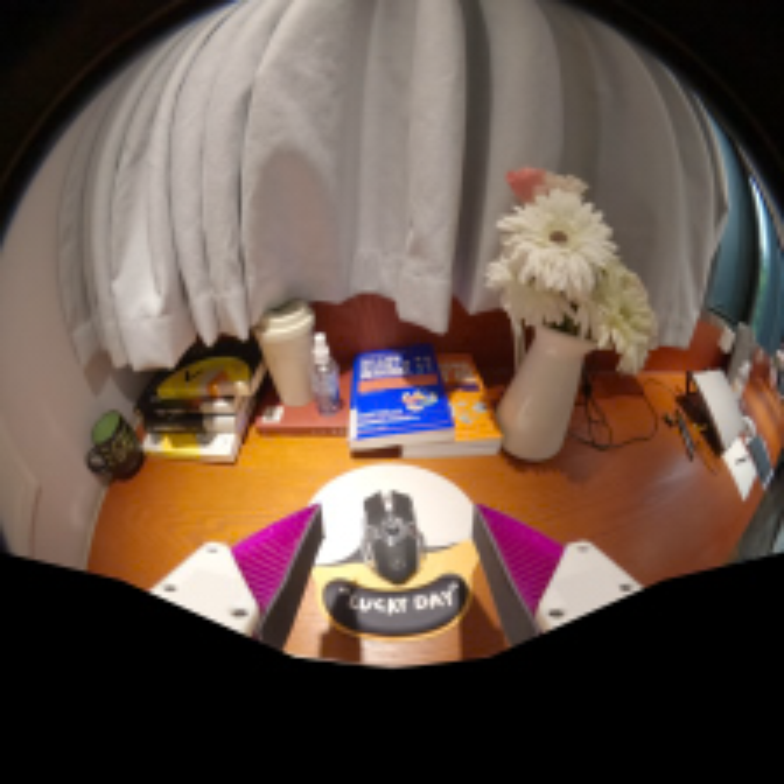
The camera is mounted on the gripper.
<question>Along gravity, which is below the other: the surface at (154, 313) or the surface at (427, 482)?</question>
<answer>The surface at (427, 482)</answer>
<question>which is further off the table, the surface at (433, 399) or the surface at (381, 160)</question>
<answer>The surface at (381, 160)</answer>
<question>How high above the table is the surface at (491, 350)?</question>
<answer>Around 4.8 cm</answer>
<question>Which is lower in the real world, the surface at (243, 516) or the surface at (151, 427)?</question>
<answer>The surface at (243, 516)</answer>
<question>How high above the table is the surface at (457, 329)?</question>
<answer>Around 9.5 cm</answer>
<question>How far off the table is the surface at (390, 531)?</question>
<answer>Around 4.3 cm</answer>
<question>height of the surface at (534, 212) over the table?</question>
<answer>Around 34.6 cm</answer>
